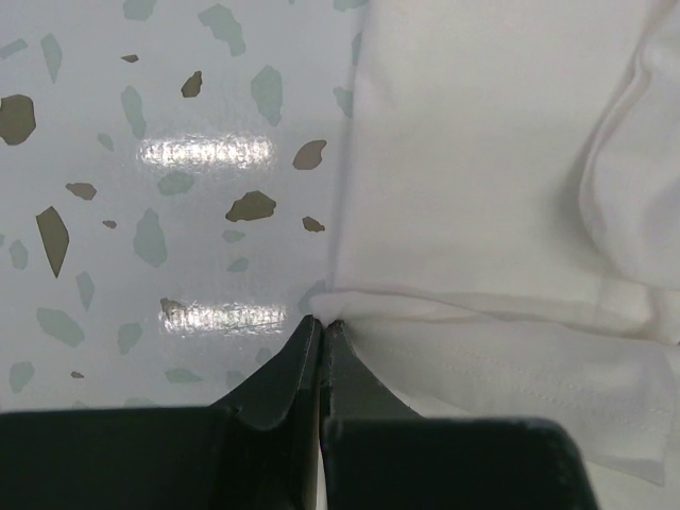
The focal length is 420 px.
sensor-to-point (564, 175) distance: 5.7 inches
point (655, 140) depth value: 5.4 inches
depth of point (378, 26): 5.6 inches
